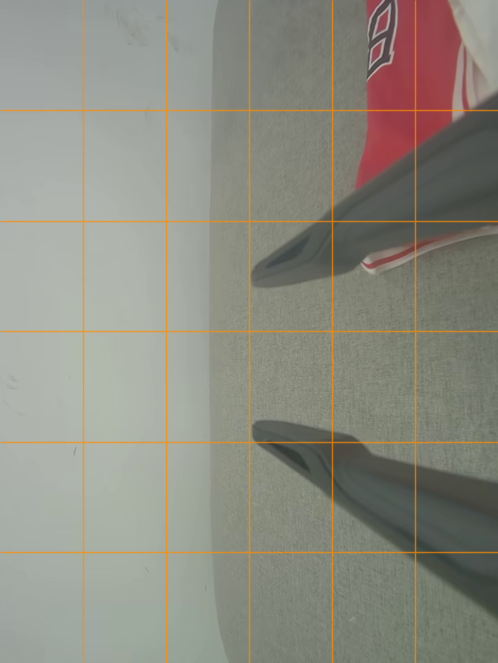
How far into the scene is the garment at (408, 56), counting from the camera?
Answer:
It's about 234 mm away.
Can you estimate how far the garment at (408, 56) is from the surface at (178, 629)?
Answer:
That's roughly 831 mm.
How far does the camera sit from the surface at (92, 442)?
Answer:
542 mm from the camera.
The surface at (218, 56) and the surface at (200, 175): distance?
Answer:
I get 229 mm.
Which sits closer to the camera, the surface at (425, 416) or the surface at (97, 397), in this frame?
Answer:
The surface at (425, 416) is in front.
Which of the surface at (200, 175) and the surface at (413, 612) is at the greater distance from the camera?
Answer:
the surface at (200, 175)
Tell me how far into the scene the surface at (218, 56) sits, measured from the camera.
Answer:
Roughly 518 mm from the viewpoint.
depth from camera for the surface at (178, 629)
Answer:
The surface at (178, 629) sits about 573 mm away.
